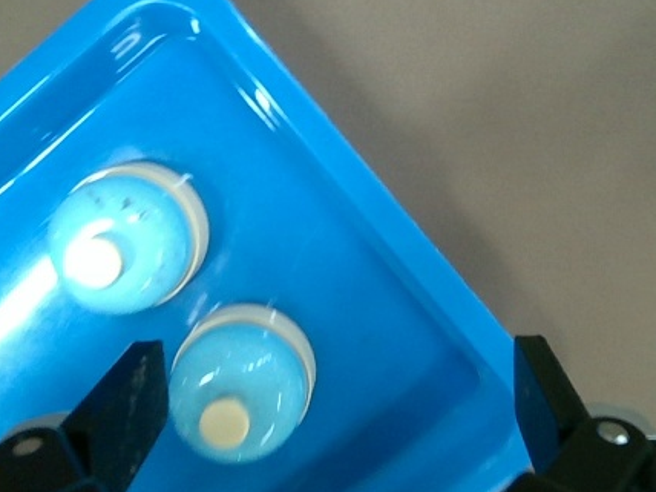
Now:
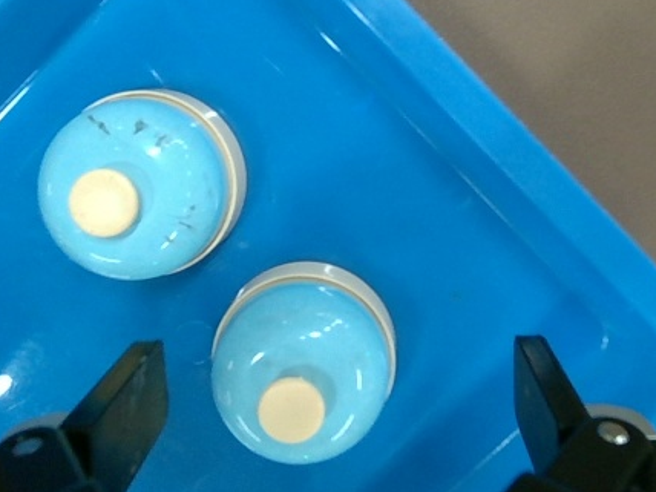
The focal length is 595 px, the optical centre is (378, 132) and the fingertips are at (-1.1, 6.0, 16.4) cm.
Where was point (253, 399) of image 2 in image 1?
[197, 413]
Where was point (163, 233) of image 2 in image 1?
[138, 284]
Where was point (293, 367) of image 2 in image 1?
[229, 391]
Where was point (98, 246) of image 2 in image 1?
[89, 292]
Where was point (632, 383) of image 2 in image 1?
[488, 426]
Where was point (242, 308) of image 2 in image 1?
[198, 339]
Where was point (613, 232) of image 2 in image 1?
[477, 312]
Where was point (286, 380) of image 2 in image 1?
[222, 400]
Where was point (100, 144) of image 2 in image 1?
[96, 216]
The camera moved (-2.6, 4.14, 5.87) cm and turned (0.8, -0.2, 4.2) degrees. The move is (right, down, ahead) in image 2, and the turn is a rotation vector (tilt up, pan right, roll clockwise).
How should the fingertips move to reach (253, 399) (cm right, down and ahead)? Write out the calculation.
Match in image 1: (197, 413)
Lens distortion: small, but the parallax is too slight for a reliable depth
Depth by eye ≈ 17.9 cm
Right of the camera = (x − centre x) × depth ÷ focal length = (253 − 378) × 17.9 ÷ 595 = -3.8 cm
Down from the camera = (y − centre y) × depth ÷ focal length = (399 − 132) × 17.9 ÷ 595 = 8.0 cm
Offset = (right, down, depth) − fingertips = (-3.8, 8.0, 17.9) − (-1.1, 6.0, 16.4) = (-2.7, 2.0, 1.5) cm
Would the fingertips close on that exact spot? no
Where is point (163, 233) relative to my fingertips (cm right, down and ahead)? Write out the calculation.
Match in image 1: (138, 284)
Lens distortion: small
Corrected for the turn = (138, 284) rotated by (-0.8, 0.2, -4.2) degrees = (152, 310)
Shift in y = 310 − 233 = 77 px
Pixels from centre = 310 − 132 = 178 px
Depth = (focal length × move down − pixels from centre × move ahead) ÷ shift = (595 × 4.14 − 178 × 5.87) ÷ 77 = (2463.3 − 1044.86) ÷ 77 = 1418.44 ÷ 77 = 18.4 cm
Right of the camera = (x − centre x) × depth ÷ focal length = (163 − 378) × 18.4 ÷ 595 = -6.6 cm
Down from the camera = (y − centre y) × depth ÷ focal length = (233 − 132) × 18.4 ÷ 595 = 3.1 cm
Offset = (right, down, depth) − fingertips = (-6.6, 3.1, 18.4) − (-1.1, 6.0, 16.4) = (-5.5, -2.9, 2.0) cm
Would the fingertips close on that exact spot? no
